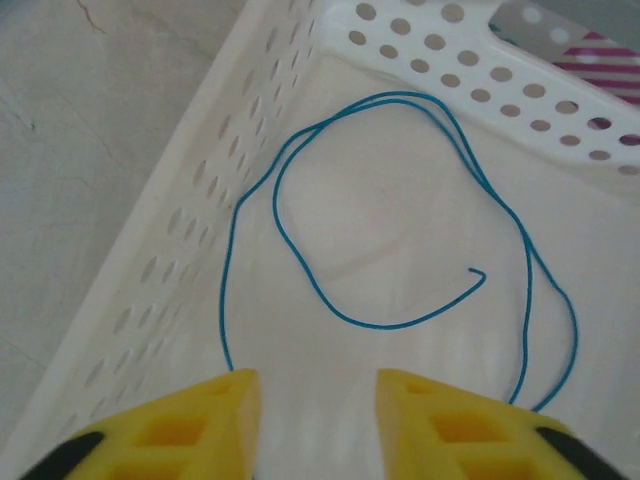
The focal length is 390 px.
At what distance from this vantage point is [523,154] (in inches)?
7.32

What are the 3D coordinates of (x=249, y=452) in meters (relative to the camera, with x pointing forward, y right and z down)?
(0.081, -0.014, 0.044)

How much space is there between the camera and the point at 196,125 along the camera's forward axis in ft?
0.321

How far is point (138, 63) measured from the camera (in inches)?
7.22

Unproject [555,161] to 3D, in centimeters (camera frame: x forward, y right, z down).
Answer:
(18.4, 11.4, -3.8)

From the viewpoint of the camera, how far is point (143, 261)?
0.101 metres

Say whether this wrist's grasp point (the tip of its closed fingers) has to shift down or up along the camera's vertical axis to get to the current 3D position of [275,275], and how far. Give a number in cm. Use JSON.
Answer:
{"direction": "up", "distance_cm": 2.0}

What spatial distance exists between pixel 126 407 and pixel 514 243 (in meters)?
0.183

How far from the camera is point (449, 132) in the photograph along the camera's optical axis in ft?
0.609

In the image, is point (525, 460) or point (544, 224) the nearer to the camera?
point (525, 460)

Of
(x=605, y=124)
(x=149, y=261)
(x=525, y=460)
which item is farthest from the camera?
(x=605, y=124)

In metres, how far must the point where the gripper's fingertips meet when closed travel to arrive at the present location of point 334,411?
0.086

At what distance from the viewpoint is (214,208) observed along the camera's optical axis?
0.142 m

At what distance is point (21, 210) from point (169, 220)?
11.3 cm

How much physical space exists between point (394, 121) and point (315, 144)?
39 millimetres

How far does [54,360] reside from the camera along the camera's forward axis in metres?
0.089

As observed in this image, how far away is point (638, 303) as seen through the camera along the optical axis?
0.597ft

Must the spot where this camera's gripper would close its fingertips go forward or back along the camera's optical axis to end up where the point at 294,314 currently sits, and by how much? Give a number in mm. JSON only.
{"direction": "forward", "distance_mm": 80}

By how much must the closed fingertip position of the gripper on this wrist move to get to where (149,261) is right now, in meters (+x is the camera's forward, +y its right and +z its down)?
(0.013, -0.045, -0.030)

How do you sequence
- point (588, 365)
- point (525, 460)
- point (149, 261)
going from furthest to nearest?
point (588, 365), point (149, 261), point (525, 460)

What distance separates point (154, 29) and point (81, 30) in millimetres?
34

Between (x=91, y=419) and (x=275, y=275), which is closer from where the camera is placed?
(x=91, y=419)

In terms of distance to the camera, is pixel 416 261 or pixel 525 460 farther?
pixel 416 261

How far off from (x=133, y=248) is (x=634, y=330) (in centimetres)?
21.3

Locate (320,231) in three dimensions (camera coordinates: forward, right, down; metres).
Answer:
(0.177, 0.003, -0.004)

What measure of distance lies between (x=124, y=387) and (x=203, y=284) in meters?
0.050

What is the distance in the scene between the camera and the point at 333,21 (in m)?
0.161
